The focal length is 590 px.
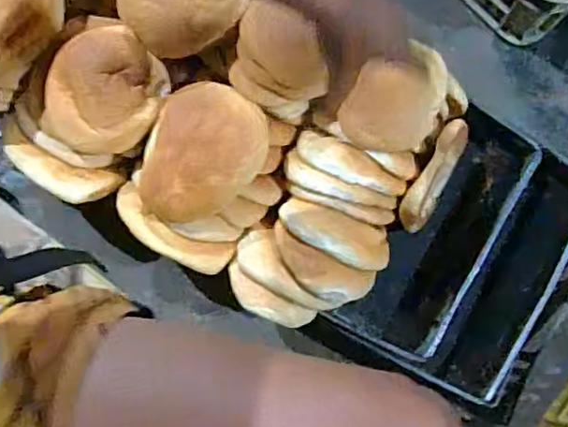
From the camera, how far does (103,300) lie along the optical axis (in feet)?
1.441

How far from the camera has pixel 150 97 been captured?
0.711 m

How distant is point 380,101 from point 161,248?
33.1 cm

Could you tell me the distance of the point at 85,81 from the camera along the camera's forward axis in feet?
2.296

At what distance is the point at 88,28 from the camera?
710 mm

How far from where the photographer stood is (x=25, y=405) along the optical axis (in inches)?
14.41

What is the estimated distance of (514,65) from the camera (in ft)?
3.195

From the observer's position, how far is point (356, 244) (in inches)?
29.67

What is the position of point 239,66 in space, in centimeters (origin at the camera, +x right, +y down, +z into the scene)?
(-5.4, -17.8, 71.4)

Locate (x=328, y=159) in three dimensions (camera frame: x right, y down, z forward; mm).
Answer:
(56, -67, 739)

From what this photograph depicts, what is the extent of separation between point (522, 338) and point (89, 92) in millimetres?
660

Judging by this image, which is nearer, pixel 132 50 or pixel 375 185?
pixel 132 50

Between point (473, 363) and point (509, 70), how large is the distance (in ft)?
1.577

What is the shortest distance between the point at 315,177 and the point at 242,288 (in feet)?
0.546

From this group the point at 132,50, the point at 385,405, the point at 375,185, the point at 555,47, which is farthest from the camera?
the point at 555,47

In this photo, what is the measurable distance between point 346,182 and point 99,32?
13.72 inches

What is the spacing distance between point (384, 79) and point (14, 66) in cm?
45.8

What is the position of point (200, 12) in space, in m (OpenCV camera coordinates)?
(-0.095, -0.228, 0.668)

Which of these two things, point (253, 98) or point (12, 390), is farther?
point (253, 98)

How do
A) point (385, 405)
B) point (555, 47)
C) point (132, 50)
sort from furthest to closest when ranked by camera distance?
point (555, 47)
point (132, 50)
point (385, 405)

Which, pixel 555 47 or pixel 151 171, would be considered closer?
pixel 151 171

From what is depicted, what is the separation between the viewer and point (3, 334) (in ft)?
1.304

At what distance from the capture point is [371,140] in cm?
74.5
